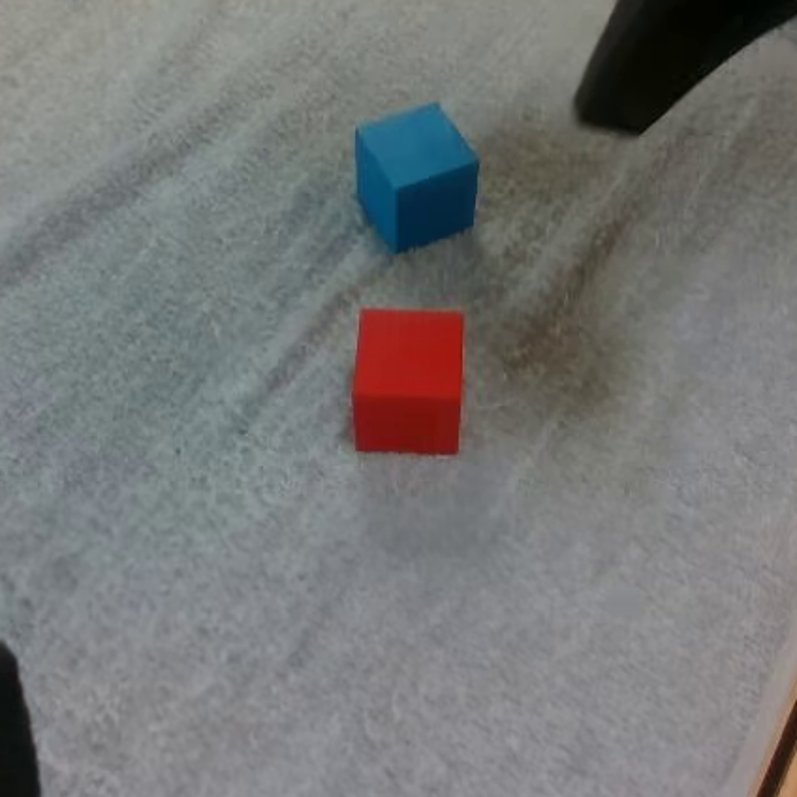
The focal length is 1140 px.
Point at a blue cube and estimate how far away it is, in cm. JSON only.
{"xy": [416, 166], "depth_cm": 43.8}
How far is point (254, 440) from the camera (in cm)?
39.3
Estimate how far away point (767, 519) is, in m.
0.389
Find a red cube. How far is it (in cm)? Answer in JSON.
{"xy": [408, 384], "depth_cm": 37.3}
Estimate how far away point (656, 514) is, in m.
0.388
